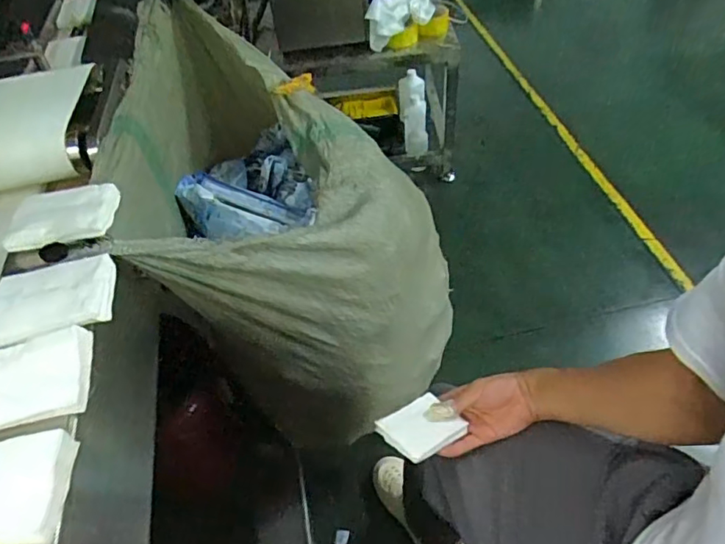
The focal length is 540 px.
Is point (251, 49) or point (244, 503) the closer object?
point (251, 49)

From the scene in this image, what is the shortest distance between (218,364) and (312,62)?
2.998 feet

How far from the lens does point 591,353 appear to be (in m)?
1.453

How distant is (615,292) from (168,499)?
125.0 cm

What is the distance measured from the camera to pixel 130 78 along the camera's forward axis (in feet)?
2.534

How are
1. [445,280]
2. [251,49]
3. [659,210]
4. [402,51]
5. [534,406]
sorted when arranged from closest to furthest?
1. [534,406]
2. [251,49]
3. [445,280]
4. [402,51]
5. [659,210]

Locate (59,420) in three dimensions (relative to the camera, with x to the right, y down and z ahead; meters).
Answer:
(-0.232, 0.114, 0.418)

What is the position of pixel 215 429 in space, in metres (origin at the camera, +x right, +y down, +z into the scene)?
(-0.305, 0.326, 1.127)

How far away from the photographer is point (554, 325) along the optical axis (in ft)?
4.927

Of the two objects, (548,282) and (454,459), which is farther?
(548,282)

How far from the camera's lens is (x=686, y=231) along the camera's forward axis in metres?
1.617

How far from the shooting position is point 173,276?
600 millimetres

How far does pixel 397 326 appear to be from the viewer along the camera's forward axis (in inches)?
36.62

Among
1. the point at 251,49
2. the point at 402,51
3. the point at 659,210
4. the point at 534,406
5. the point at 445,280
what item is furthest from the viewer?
the point at 659,210

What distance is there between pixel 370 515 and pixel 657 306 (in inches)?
37.28

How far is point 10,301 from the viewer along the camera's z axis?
0.473 meters

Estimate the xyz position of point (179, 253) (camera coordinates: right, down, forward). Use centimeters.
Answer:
(-19.8, -2.0, 59.1)

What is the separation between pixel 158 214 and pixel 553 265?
121.1 centimetres

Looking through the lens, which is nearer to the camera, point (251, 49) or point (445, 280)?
point (251, 49)

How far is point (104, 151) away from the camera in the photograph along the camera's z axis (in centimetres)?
62.7

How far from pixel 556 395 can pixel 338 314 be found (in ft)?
1.046

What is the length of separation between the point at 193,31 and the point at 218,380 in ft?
2.198

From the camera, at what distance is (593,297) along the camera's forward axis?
1.530 m
